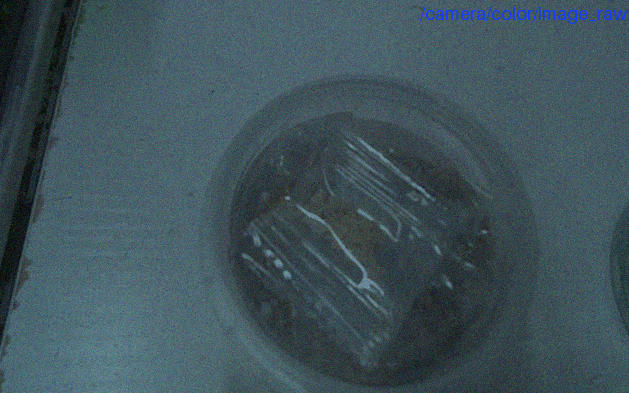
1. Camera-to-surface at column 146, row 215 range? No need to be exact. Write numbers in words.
one hundred fifty-five millimetres
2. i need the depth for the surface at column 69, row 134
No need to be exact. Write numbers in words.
one hundred sixty-one millimetres
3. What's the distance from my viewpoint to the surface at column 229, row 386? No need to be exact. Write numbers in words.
one hundred forty-one millimetres
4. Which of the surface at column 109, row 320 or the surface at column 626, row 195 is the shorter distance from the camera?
the surface at column 109, row 320
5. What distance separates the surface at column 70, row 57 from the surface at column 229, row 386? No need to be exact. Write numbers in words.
one hundred thirty-two millimetres
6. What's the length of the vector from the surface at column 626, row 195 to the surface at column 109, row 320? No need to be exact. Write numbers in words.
one hundred eighty-seven millimetres
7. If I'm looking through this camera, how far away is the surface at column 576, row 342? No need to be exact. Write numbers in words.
one hundred fifty-nine millimetres
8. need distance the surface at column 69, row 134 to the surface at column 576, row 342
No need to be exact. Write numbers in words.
one hundred eighty-six millimetres
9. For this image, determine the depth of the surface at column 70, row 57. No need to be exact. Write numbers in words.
one hundred seventy-two millimetres
